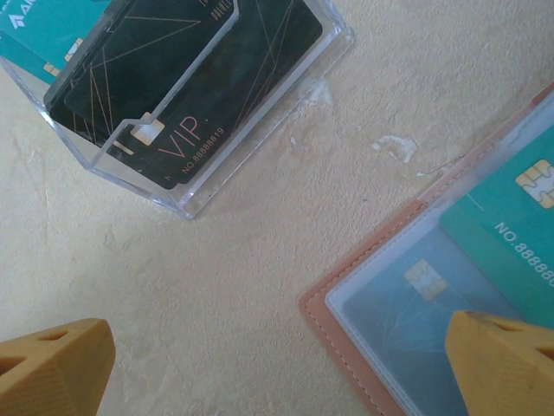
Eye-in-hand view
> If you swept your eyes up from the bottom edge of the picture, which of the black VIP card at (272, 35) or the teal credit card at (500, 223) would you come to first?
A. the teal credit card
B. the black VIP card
A
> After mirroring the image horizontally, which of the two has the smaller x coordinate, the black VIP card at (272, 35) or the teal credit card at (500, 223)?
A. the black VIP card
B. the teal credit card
B
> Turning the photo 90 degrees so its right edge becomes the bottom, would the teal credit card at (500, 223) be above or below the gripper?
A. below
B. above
A
